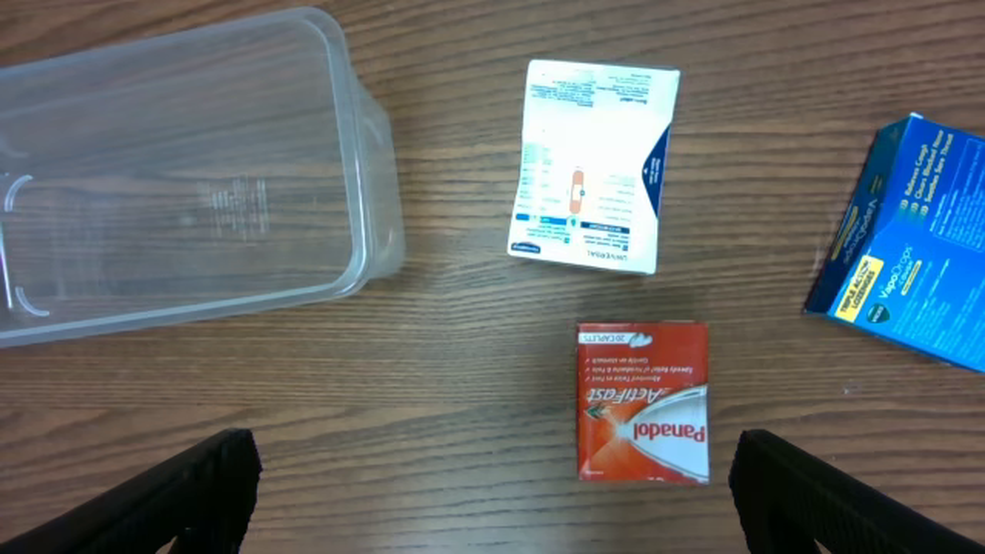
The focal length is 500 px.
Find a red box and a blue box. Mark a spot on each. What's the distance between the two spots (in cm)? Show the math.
Red box: at (641, 359), depth: about 27.2 cm
Blue box: at (901, 282), depth: about 25.3 cm
Offset in the image plane: about 13.5 cm
Depth offset = 27.2 - 25.3 = 1.9 cm
Total distance = sqrt(offset in the image plane^2 + depth offset^2) = sqrt(13.5^2 + 1.9^2) = 13.6 cm
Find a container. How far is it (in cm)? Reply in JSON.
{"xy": [200, 197], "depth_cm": 33.8}
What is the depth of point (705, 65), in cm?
29.5
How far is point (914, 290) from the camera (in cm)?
25.3
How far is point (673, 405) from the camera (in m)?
0.270
